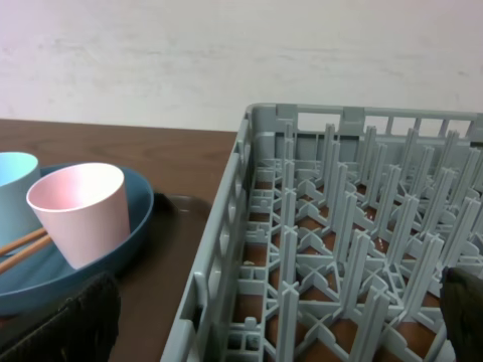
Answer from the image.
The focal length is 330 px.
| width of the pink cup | 7.2 cm. |
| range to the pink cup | 29.8 cm. |
